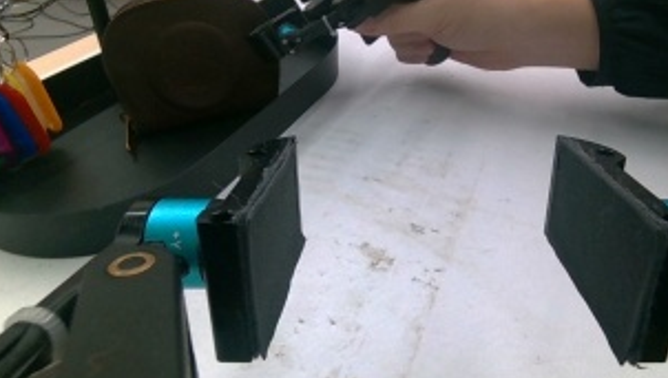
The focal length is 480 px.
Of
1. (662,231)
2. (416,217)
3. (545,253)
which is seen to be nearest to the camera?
(662,231)

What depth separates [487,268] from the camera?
0.800ft

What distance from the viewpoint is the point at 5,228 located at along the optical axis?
0.823 feet

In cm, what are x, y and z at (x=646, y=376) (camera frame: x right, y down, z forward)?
(13.4, 8.1, 19.5)

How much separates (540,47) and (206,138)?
24.7cm

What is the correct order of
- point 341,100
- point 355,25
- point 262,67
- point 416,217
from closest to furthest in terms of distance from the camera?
point 416,217, point 355,25, point 262,67, point 341,100

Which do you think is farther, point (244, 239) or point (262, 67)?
point (262, 67)

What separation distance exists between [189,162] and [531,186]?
0.720 feet

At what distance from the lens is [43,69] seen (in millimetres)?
453

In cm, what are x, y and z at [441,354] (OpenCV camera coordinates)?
(4.7, 7.2, 20.9)

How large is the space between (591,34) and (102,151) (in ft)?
1.13

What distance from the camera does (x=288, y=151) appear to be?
10.3cm

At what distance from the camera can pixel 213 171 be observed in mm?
284

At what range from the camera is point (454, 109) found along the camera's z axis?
0.36m

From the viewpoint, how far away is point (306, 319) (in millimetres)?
226

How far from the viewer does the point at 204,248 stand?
0.08 m

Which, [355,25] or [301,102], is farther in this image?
[301,102]

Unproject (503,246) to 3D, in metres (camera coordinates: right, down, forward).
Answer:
(0.092, 0.031, 0.255)

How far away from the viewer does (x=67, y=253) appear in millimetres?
258

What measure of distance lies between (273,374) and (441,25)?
246 millimetres

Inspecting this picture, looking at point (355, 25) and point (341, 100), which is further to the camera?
point (341, 100)

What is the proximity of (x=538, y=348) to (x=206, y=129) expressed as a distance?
10.05 inches

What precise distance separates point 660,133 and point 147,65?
0.36m
